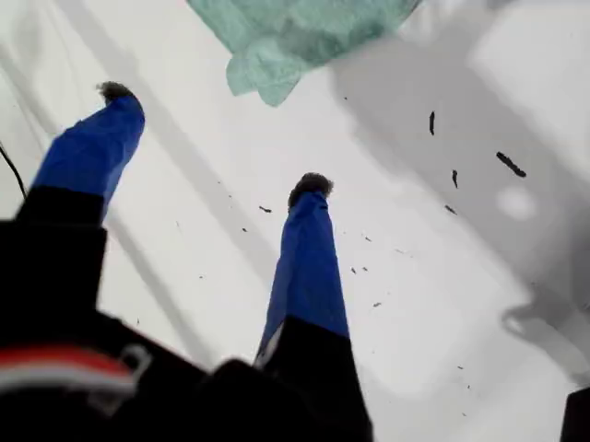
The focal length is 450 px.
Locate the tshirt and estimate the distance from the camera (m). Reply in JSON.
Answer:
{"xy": [295, 36], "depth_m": 0.230}

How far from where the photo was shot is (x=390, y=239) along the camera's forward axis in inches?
9.46

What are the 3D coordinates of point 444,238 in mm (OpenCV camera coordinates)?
(74, 8, 222)

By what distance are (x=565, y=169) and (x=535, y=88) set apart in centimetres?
3.4

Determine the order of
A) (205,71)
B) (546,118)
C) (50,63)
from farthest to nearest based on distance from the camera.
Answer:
(50,63), (205,71), (546,118)

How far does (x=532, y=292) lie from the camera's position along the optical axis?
207 millimetres

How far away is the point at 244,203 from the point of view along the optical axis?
0.306m

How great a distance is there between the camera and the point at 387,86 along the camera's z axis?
0.209m

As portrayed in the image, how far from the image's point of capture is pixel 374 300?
0.862 ft

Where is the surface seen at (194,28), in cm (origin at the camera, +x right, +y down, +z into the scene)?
(-5.9, -11.7, 27.4)

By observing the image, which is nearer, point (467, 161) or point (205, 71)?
point (467, 161)

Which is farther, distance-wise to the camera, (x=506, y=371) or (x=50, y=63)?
(x=50, y=63)

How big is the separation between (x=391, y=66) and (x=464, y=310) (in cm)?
12.6

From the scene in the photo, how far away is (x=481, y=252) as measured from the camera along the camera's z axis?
8.39 inches

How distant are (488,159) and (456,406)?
0.146 metres

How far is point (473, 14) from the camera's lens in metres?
0.177

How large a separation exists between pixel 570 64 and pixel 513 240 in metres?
0.075

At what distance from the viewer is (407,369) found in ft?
0.883
